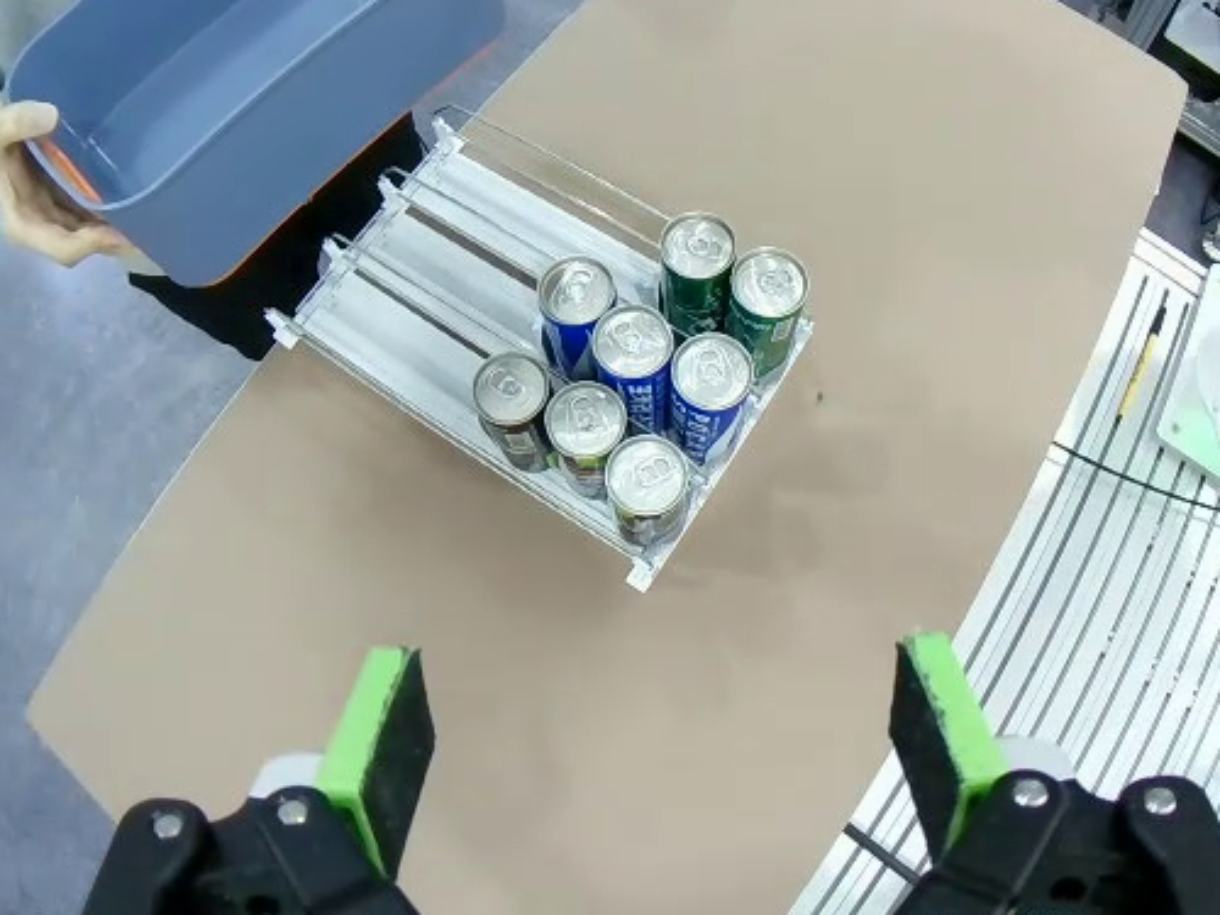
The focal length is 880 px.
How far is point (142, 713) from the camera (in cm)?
59.1
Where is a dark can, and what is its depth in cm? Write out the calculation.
Location: (635, 340)
Opposite edges: (596, 369), (667, 369)
Span in pixels = 667 - 596 = 71 px
Physical span ~ 4.4 cm
Depth = focal length * physical span / span in pixels = 880 * 4.4 / 71 = 54.5 cm
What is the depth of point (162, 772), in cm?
57.5
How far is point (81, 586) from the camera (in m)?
1.473
